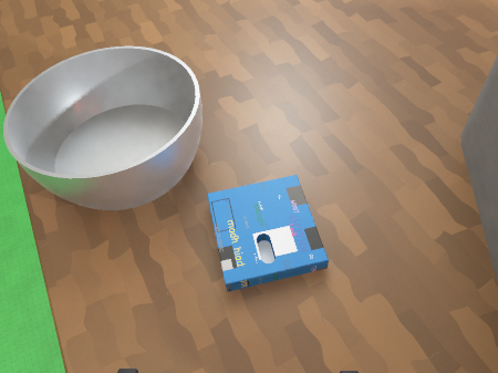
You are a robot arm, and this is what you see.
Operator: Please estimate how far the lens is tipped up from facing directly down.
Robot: 39 deg
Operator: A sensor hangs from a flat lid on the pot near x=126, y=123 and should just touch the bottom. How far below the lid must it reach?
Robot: 4.9 cm
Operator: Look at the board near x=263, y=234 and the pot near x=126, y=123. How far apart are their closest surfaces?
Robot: 2.5 cm
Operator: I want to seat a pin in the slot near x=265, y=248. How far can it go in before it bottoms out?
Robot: 0.9 cm
